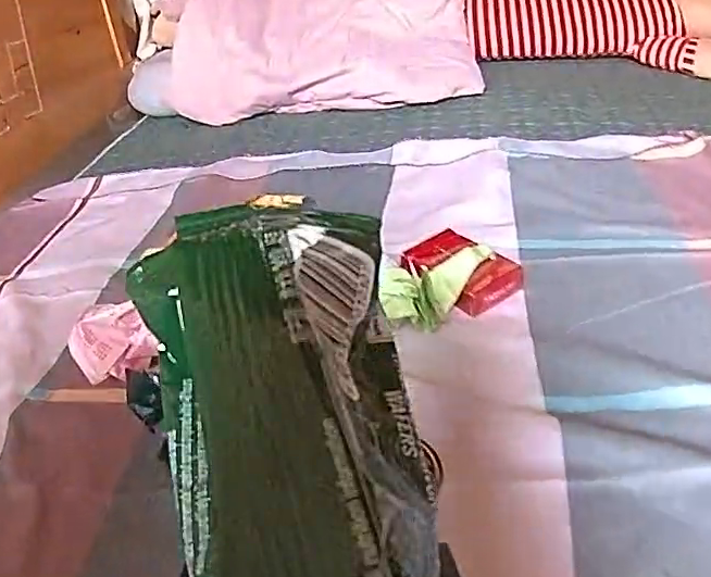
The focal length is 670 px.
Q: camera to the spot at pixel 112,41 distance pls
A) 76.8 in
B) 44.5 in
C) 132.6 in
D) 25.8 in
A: B
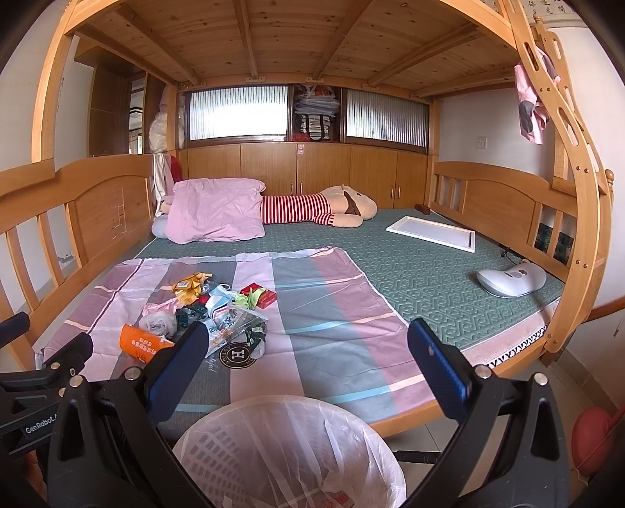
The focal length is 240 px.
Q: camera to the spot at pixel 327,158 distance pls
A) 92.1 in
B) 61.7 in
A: B
